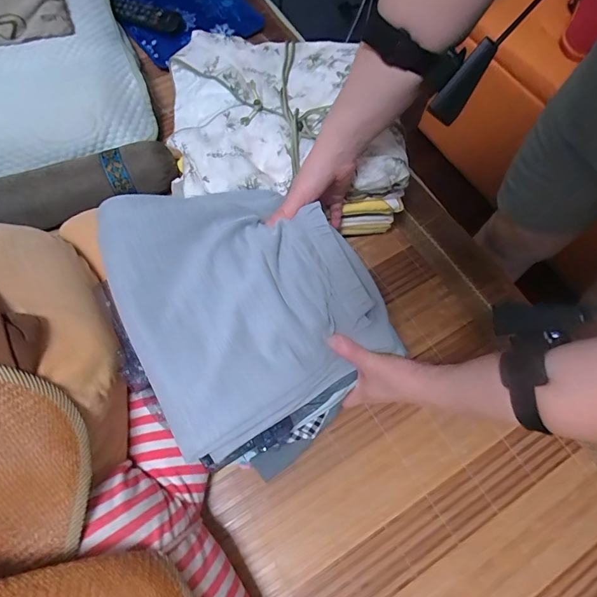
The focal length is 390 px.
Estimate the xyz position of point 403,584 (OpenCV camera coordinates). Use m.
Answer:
(0.122, 0.334, 0.443)

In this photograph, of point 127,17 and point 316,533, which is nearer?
point 316,533

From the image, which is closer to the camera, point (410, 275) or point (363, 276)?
point (363, 276)

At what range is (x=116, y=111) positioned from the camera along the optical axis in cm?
63.0

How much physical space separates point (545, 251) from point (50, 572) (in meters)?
0.781

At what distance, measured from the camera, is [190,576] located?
0.353 m

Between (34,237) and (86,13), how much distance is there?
20.44 inches

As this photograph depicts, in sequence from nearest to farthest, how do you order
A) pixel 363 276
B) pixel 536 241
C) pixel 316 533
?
pixel 363 276 → pixel 316 533 → pixel 536 241

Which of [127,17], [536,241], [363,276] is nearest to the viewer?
[363,276]

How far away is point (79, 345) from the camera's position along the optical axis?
15.23 inches

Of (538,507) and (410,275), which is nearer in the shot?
(538,507)

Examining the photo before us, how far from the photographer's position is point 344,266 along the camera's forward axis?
0.408 m

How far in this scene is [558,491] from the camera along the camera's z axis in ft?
1.633

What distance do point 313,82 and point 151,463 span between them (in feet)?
1.828

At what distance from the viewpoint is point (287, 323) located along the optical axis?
387 mm

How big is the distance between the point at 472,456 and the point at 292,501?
243 millimetres

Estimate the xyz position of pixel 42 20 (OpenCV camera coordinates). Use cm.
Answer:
(-43.4, -46.9, 65.6)

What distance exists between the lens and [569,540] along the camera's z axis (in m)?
0.477

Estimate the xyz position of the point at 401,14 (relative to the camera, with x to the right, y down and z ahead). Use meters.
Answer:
(0.092, -0.253, 0.357)

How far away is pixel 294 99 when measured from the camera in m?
0.555

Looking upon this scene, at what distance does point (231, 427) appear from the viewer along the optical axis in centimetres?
35.8

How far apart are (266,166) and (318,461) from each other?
39.6 cm

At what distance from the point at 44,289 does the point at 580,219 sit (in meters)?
0.710
